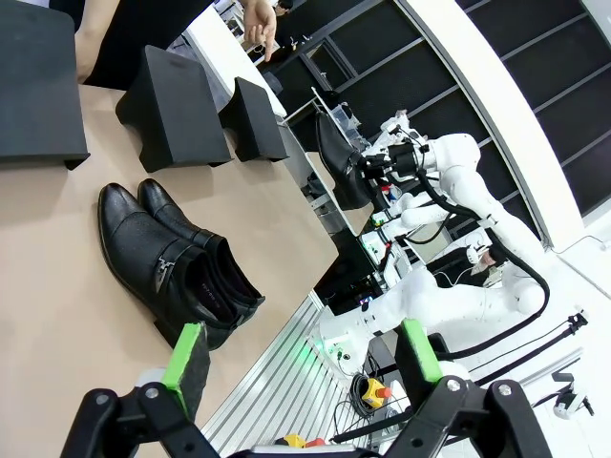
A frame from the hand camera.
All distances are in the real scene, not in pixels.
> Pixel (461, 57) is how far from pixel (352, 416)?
About 4.006 meters apart.
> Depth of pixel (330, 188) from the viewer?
It's 2.111 meters away.
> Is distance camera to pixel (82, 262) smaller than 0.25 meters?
no
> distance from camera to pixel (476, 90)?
Somewhere near 3.475 meters.
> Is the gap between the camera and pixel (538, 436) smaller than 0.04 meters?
no
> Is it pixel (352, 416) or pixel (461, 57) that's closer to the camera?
I'd say pixel (352, 416).
